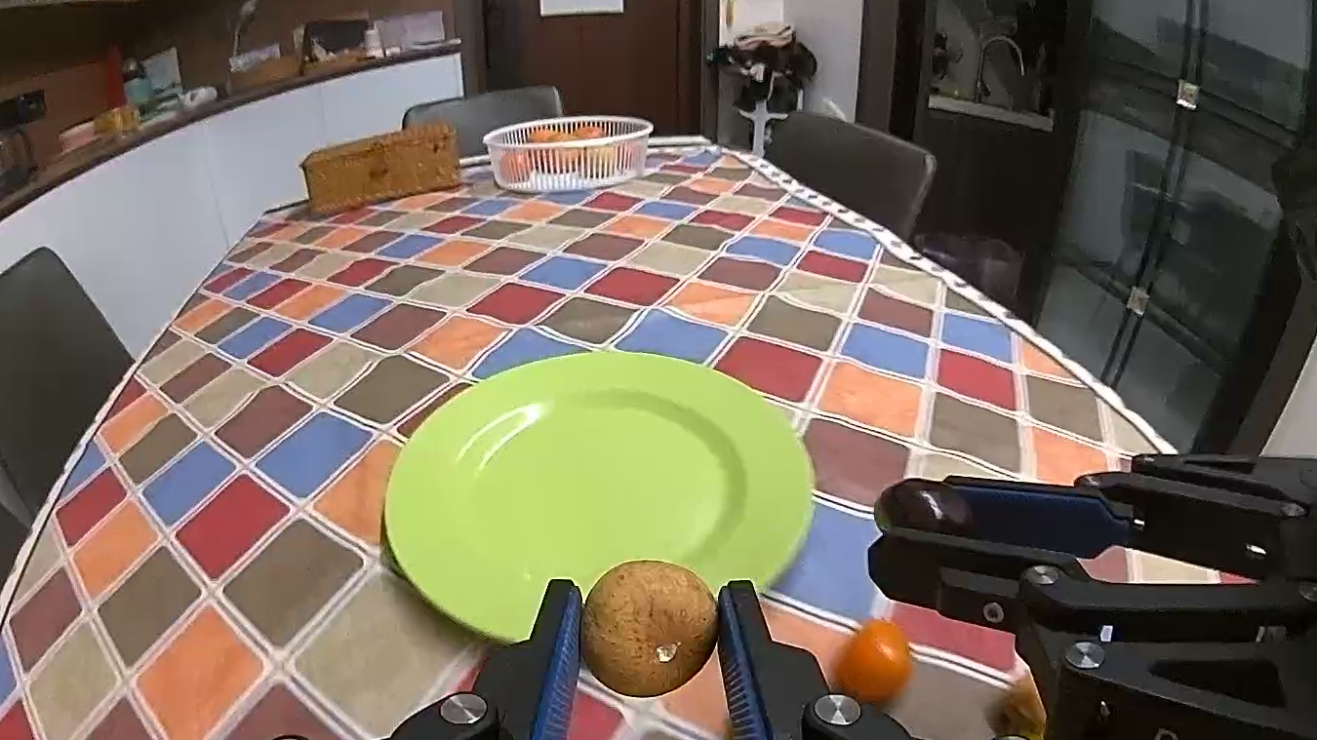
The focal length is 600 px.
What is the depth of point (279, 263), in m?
0.646
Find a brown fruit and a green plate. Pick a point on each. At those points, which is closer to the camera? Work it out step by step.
Brown fruit: pixel (647, 629), depth ≈ 11.1 cm
Green plate: pixel (571, 466), depth ≈ 32.8 cm
Depths: 11.1 < 32.8
Answer: brown fruit
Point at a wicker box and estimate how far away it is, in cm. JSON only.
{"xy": [398, 163], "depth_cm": 80.0}
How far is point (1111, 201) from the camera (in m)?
0.988
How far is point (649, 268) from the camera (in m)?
0.557
